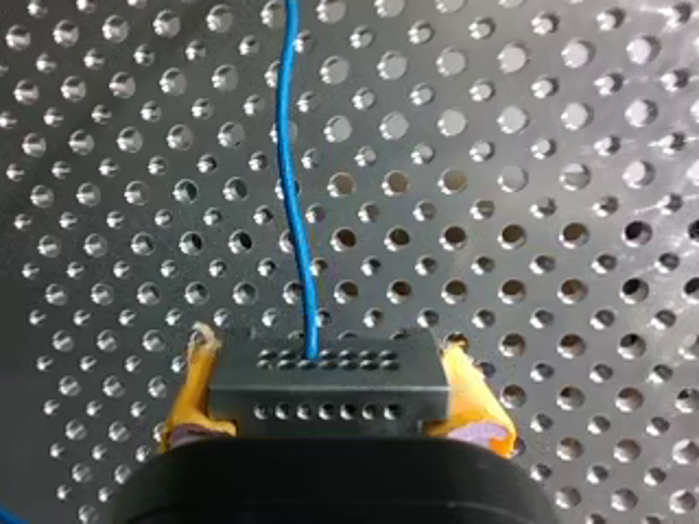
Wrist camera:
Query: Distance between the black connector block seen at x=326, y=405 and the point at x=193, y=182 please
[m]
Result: My estimate is 0.157 m.
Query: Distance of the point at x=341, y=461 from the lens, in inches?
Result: Maybe 3.1 in.
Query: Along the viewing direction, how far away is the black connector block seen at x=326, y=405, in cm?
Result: Approximately 11.0 cm.
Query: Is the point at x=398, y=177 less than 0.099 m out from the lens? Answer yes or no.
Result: no
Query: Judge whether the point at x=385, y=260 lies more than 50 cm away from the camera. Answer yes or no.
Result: no
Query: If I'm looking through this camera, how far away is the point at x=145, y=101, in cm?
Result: Looks like 24.4 cm.
